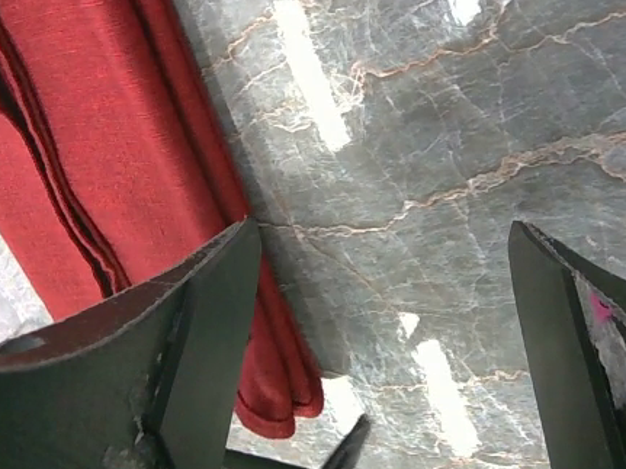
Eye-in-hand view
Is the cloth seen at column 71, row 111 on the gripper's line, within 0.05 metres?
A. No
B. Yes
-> A
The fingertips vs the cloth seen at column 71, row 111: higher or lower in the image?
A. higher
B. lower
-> B
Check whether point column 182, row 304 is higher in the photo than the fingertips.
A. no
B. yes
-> A
